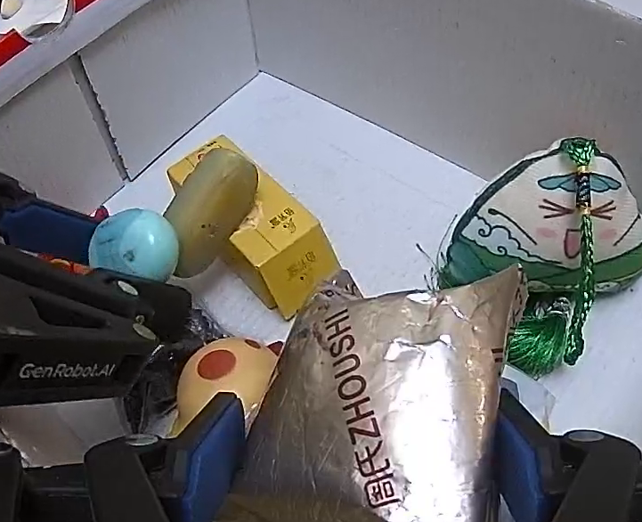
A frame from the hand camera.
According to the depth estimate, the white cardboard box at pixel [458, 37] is 249 mm from the camera.
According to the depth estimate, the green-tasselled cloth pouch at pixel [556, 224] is 217 mm from the camera.
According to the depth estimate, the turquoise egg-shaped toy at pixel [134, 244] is 220 mm from the camera.
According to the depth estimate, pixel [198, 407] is 188 mm from the camera.
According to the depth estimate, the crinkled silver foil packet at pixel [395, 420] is 115 mm from the camera.
